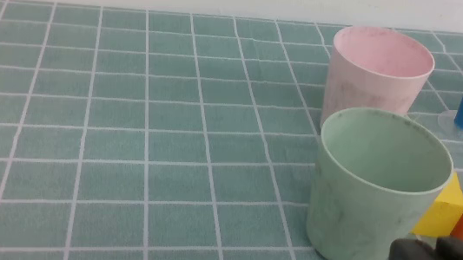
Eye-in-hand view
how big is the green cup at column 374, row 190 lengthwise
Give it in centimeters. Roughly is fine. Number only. 11
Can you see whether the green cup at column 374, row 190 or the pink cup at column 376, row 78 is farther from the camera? pink cup
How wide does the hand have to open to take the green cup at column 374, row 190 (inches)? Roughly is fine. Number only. 3
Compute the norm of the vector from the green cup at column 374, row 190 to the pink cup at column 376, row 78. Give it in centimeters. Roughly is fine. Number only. 13
